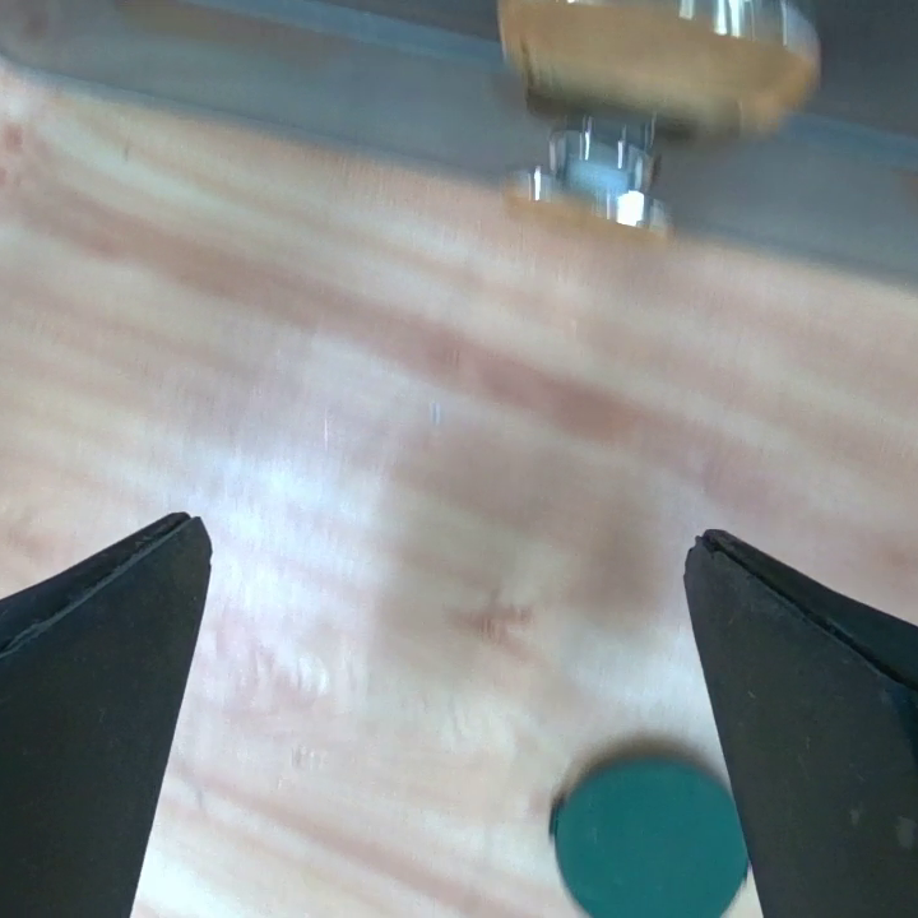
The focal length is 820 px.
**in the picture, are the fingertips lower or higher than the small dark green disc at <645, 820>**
higher

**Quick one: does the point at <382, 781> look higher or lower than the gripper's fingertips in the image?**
lower

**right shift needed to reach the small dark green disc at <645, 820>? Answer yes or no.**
yes

